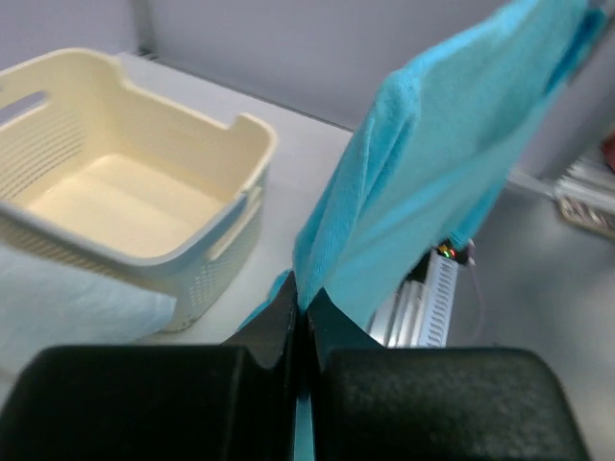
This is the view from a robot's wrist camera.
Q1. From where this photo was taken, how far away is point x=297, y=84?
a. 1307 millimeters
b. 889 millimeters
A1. b. 889 millimeters

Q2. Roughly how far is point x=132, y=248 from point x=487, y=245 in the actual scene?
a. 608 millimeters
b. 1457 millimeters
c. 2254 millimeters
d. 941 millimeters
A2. a. 608 millimeters

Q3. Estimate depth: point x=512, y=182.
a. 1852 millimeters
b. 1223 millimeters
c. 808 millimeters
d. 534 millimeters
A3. c. 808 millimeters

